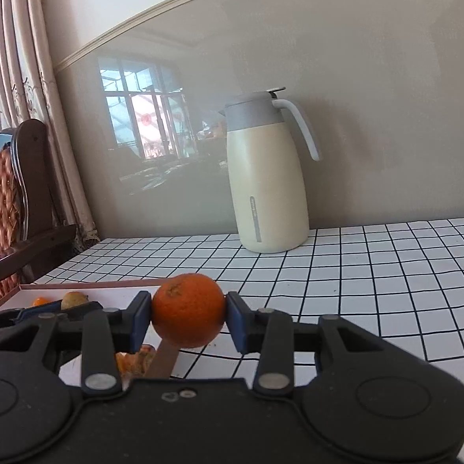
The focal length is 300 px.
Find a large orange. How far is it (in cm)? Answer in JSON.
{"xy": [187, 304], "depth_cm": 11.7}
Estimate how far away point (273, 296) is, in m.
0.371
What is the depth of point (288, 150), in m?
0.453
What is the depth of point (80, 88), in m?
0.738
